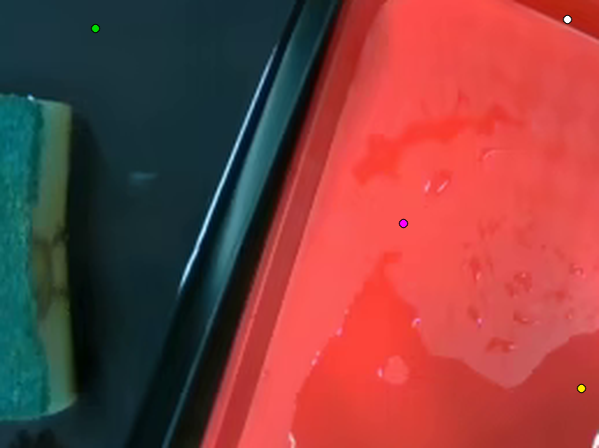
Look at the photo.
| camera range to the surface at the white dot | 10.8 inches |
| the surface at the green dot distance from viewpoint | 9.9 inches |
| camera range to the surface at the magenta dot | 10.6 inches |
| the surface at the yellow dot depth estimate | 11.1 inches |
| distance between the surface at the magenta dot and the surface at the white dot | 4.0 inches |
